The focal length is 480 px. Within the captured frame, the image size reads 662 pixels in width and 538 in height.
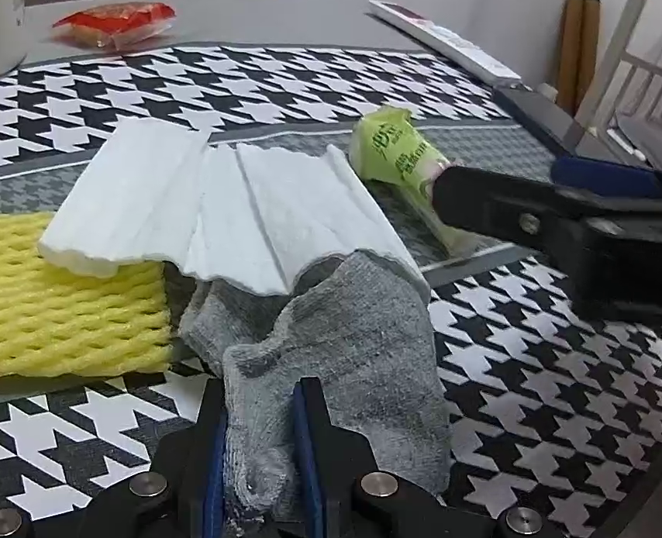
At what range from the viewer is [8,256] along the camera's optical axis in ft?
0.427

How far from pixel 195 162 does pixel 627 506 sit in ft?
0.734

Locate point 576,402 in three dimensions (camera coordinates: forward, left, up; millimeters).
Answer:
(171, -101, -53)

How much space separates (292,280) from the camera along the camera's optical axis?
0.125 metres

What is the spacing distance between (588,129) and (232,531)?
1487mm

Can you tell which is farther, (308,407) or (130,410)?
(130,410)

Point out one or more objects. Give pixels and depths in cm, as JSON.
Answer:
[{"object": "crumpled grey knit sock", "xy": [334, 349], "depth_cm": 12.1}, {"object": "folded white ribbed towel", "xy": [210, 202], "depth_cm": 16.2}, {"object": "worktop", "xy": [42, 108], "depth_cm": 21.7}]

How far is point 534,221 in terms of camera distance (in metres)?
0.116

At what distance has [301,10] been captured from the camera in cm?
43.7

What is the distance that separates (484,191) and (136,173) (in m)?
0.124

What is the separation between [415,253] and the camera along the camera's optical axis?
20.5 centimetres

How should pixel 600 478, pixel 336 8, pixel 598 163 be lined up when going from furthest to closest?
pixel 336 8, pixel 598 163, pixel 600 478

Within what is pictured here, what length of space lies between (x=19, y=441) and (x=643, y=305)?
0.530 feet

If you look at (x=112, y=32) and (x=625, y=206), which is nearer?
(x=625, y=206)

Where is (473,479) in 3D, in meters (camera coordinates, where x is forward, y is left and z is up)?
(0.138, -0.047, -0.066)

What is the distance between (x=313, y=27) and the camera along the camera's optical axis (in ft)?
1.308

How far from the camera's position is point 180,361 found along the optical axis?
0.137 m

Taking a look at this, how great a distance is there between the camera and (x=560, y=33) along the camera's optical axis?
1873 millimetres
